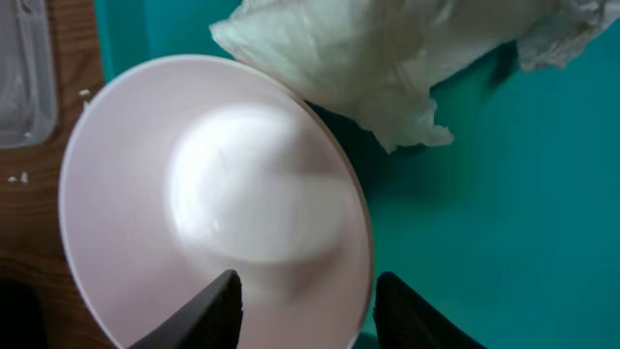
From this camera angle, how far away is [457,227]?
0.417ft

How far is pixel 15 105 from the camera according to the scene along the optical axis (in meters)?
0.183

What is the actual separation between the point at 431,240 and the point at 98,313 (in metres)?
0.137

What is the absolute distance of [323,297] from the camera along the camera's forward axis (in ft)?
0.420

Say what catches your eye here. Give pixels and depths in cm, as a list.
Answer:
- crumpled napkin (388, 48): 7.7 cm
- bowl (214, 194): 15.2 cm

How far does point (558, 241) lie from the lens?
11.8 cm

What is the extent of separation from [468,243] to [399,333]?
0.070 m

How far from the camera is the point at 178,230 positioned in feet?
0.508

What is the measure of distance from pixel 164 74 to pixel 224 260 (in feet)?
0.300

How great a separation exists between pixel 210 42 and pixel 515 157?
0.138 metres

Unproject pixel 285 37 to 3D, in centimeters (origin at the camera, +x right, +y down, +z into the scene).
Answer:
(-0.6, -3.6, 8.2)

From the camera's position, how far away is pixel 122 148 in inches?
5.03

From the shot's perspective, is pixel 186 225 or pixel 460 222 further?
pixel 186 225

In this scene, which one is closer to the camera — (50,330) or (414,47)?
(414,47)

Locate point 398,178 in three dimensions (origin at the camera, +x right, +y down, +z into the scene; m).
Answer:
(0.038, 0.002, 0.131)

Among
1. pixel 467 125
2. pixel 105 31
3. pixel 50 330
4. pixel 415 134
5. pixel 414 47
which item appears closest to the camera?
pixel 414 47

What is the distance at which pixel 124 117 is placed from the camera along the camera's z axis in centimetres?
11.9

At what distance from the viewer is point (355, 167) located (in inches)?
5.32
